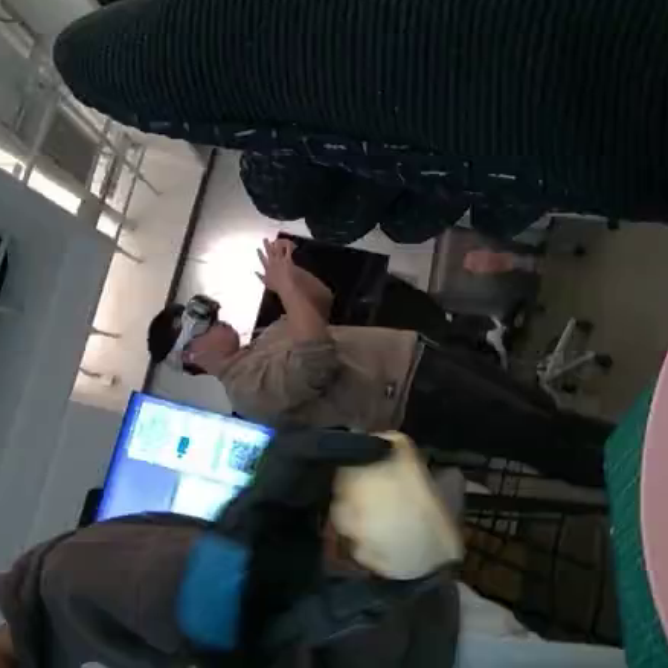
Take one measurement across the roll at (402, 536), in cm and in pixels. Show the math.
Real size ≈ 5.2 cm
Edges: (363, 467), (424, 575)
Apparent size = sqrt((424 - 363)^2 + (575 - 467)^2) = 124 px
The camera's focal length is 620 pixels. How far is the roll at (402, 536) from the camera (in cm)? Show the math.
Distance from the camera = focal length * real size / apparent size = 620 * 5.2 / 124 = 26.0 cm
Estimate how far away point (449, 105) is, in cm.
7.3
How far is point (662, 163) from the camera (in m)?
0.064
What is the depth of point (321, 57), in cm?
7.5
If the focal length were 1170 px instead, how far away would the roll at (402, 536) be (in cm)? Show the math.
Distance from the camera = focal length * real size / apparent size = 1170 * 5.2 / 124 = 49.1 cm
